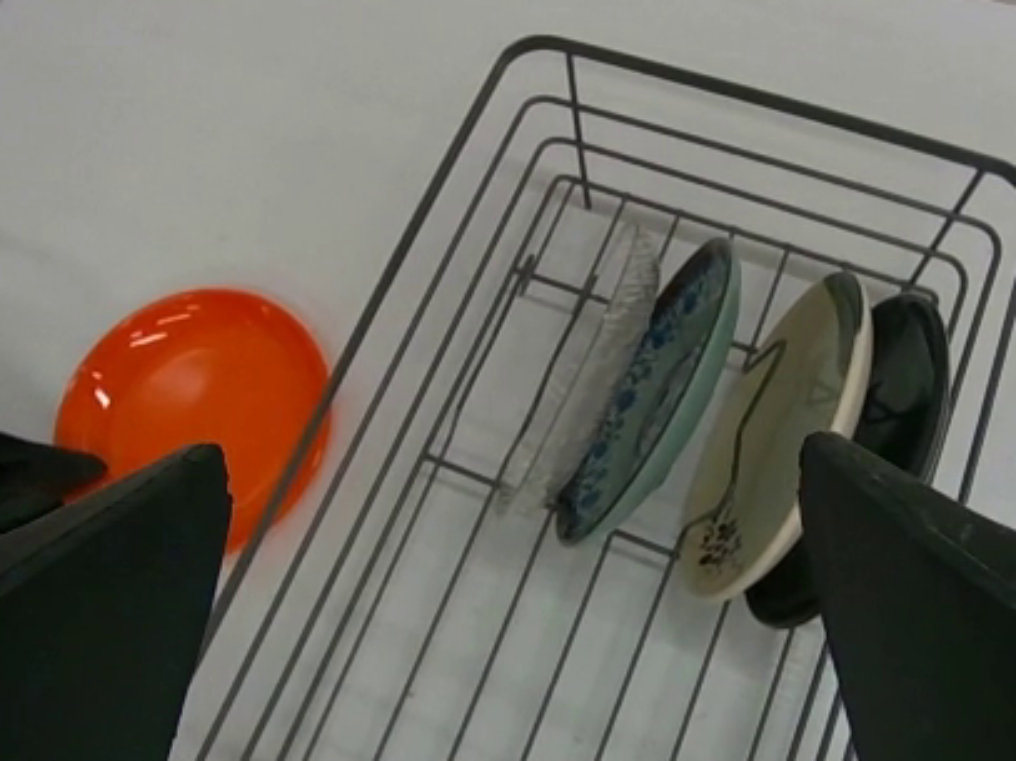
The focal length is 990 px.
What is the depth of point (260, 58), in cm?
62.6
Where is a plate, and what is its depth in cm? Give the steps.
Position in the image: (805, 380)
Edge pixels: (699, 594), (856, 279)
Span in pixels = √((856 − 699)² + (594 − 279)²) = 352 px
True span ≈ 14.4 cm
Depth = focal length × true span ÷ span in pixels = 990 × 14.4 ÷ 352 = 40.5 cm
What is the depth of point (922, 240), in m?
0.529
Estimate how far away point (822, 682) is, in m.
0.451
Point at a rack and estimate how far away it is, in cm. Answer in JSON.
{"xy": [460, 717], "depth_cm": 46.0}
